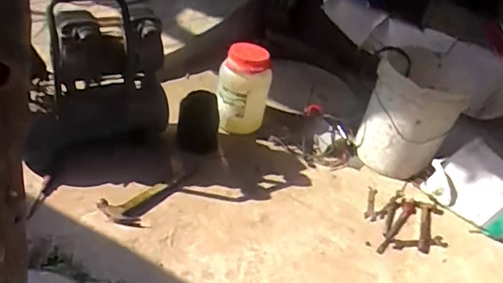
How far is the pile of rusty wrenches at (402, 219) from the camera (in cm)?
145.2
